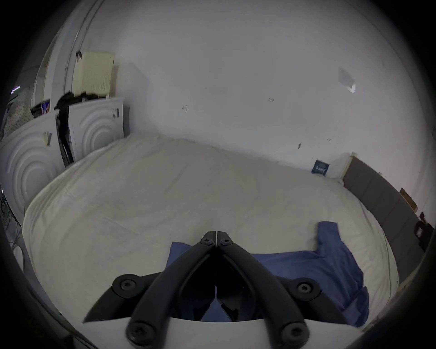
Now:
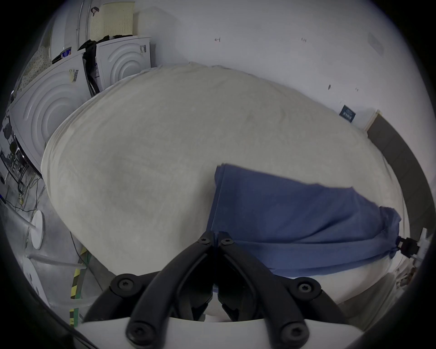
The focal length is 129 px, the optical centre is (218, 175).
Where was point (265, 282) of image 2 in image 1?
on the gripper
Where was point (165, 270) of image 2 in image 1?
on the gripper
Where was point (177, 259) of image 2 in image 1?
on the gripper
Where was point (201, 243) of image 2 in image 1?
on the gripper
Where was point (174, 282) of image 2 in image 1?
on the gripper
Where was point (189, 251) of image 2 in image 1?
on the gripper
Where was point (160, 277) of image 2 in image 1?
on the gripper
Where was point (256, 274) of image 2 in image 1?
on the gripper
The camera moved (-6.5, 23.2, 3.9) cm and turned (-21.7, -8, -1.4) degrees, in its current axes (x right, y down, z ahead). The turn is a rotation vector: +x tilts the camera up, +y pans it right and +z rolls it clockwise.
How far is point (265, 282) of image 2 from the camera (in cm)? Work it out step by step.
Same point in image 1: it moves with the camera, so can't triangulate
Depth ~ 4.4 cm
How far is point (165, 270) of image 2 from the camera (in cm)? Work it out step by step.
Same point in image 1: it moves with the camera, so can't triangulate
Depth ~ 5.1 cm
